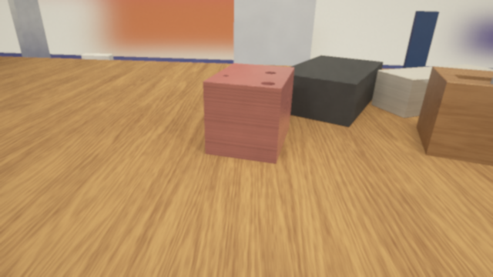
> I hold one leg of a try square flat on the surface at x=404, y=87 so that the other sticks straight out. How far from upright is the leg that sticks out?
90°
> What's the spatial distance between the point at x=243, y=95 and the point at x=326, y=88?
154 mm
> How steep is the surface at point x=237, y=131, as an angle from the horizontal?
90°
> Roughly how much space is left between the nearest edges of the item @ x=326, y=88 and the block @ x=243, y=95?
43 mm
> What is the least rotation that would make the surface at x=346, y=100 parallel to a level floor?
90°
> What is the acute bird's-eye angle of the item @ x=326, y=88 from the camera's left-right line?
59°
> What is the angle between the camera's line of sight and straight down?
66°
